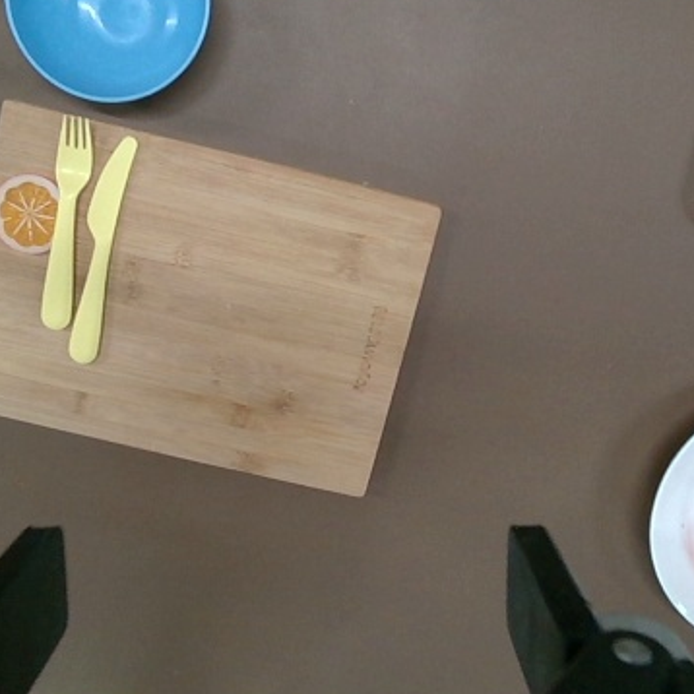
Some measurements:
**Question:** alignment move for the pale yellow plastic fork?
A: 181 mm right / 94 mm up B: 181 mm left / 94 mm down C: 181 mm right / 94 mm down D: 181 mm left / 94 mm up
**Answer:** D

